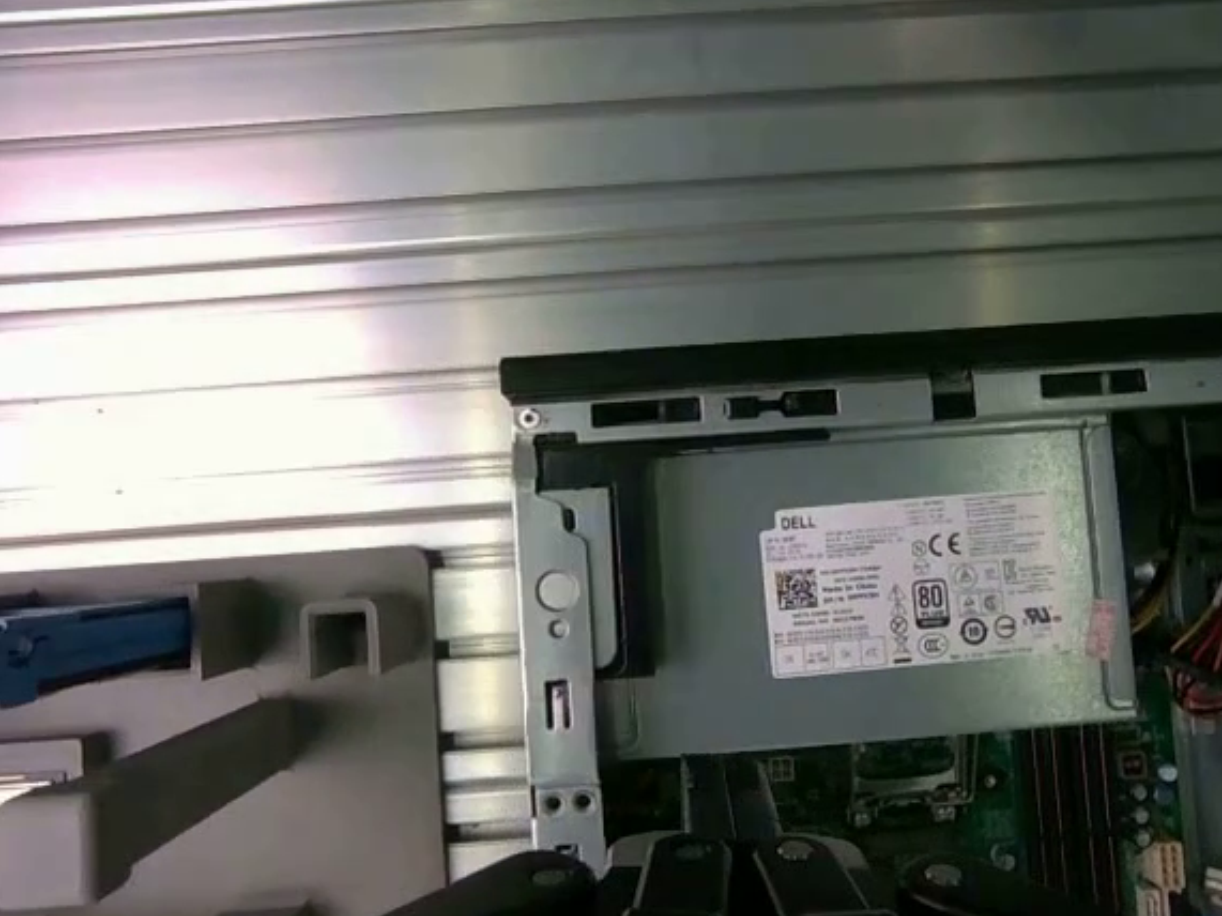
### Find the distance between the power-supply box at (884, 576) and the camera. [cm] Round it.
22 centimeters.

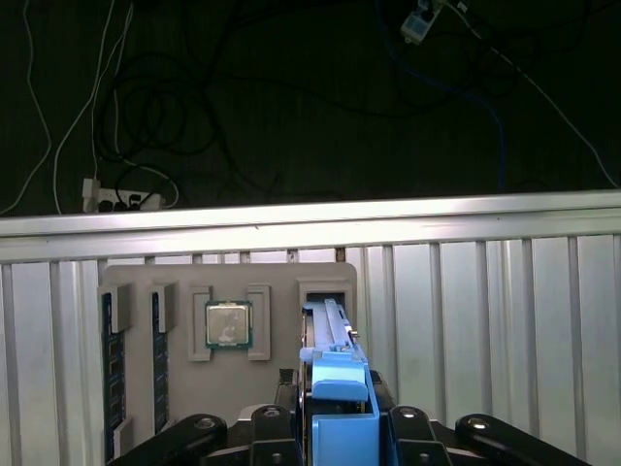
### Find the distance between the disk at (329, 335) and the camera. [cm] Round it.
18 centimeters.

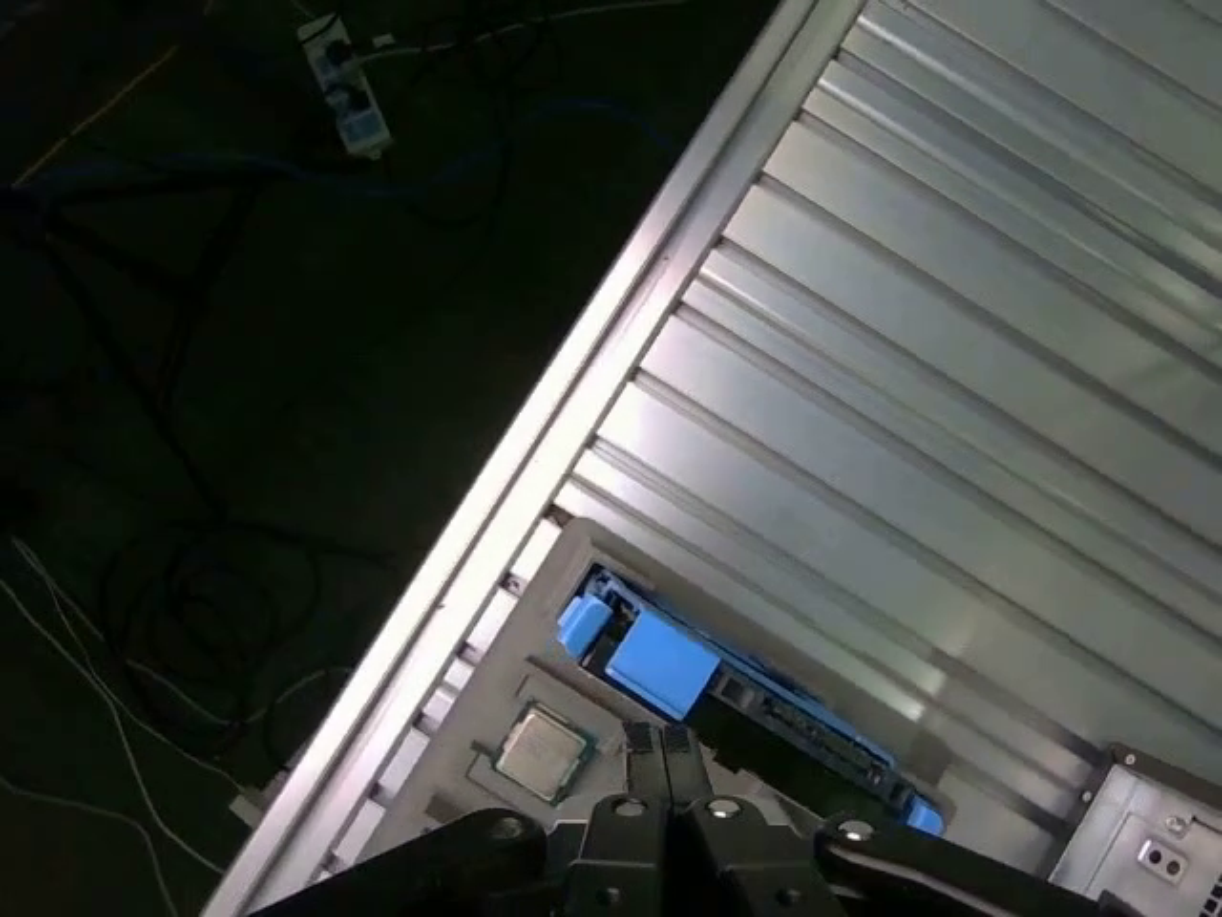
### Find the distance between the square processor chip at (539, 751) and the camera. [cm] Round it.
34 centimeters.

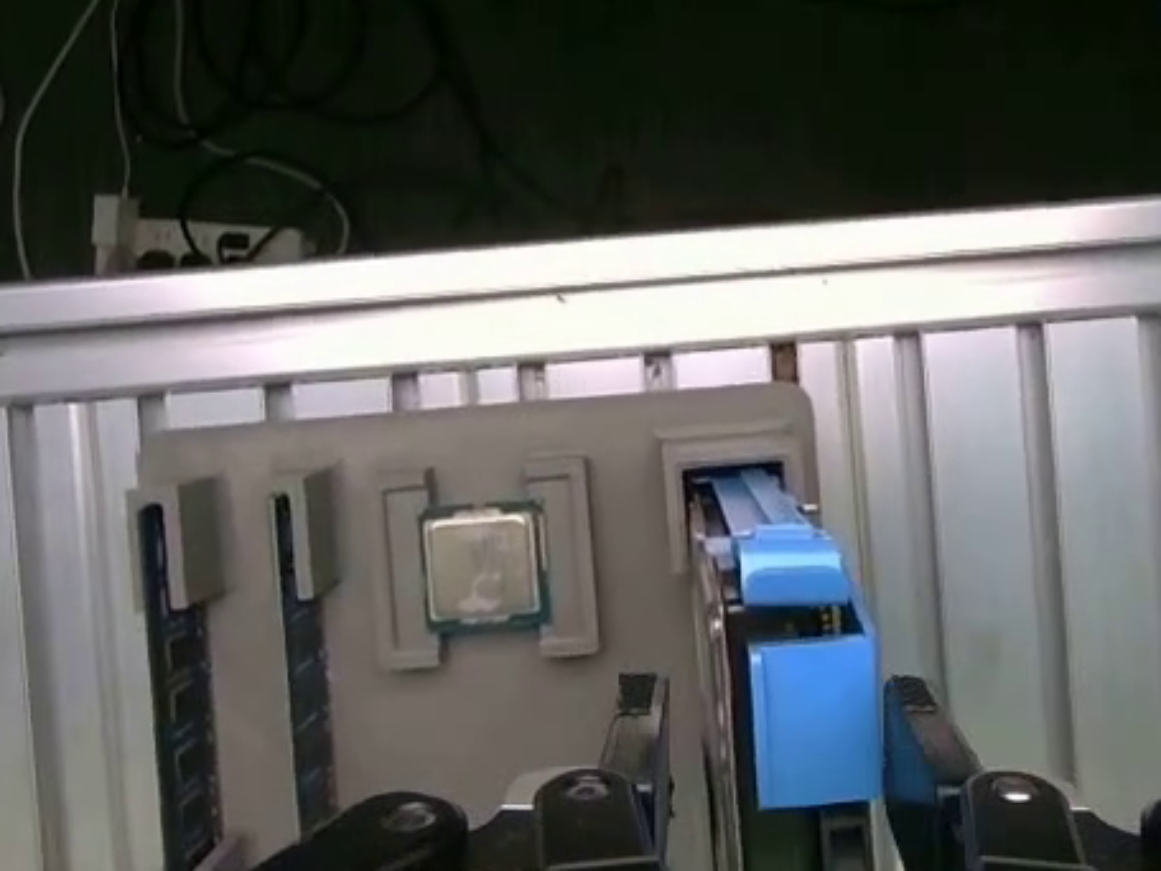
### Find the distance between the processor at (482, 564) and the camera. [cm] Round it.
30 centimeters.

